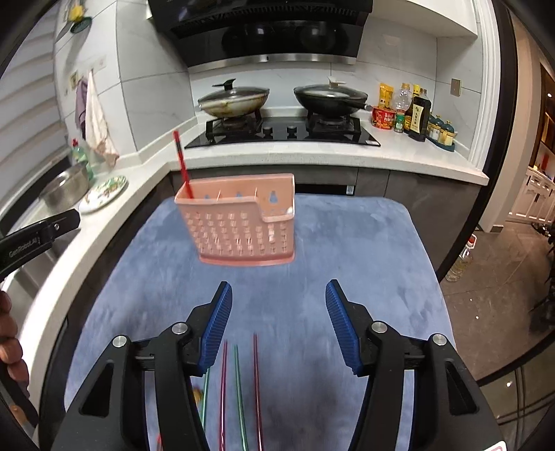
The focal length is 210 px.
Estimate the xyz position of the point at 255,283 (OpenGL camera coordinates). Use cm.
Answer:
(-4.1, -8.7, -36.3)

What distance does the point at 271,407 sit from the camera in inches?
8.37

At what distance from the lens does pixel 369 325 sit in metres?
0.075

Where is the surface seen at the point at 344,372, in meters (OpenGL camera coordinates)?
(0.091, -0.192, -0.242)

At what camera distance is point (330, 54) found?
760mm

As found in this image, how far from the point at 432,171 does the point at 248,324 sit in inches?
30.29

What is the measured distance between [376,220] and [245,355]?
0.397 m

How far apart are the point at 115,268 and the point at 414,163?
0.936 m

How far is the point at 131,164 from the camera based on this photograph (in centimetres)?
68.4

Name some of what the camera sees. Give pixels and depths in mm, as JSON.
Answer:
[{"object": "stove", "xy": [281, 134], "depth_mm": 782}, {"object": "pink perforated utensil holder", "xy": [239, 226], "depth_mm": 330}, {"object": "blue mat", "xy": [347, 250], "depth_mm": 406}]

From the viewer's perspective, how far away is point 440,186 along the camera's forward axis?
65.7 centimetres

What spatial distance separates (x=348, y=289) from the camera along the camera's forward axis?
342 millimetres

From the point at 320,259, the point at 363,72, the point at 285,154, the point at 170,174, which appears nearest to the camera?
the point at 320,259

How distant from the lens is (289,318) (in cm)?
31.2

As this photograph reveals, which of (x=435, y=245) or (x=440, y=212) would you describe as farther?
(x=435, y=245)

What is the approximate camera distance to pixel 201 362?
2.47 inches

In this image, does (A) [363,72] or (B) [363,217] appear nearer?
(B) [363,217]

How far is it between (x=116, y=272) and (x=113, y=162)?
0.576 metres
